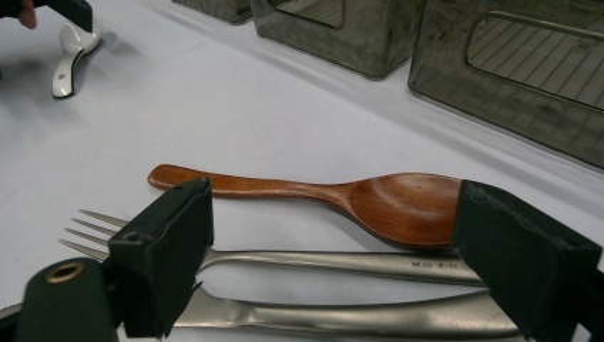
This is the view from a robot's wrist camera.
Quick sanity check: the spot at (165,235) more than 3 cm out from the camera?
Yes.
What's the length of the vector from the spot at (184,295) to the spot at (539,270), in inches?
~3.1 in.
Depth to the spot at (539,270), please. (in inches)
~2.5 in.
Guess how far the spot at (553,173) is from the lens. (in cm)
~16.0 cm.
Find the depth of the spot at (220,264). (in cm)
~14.5 cm.
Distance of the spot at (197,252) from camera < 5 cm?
No.
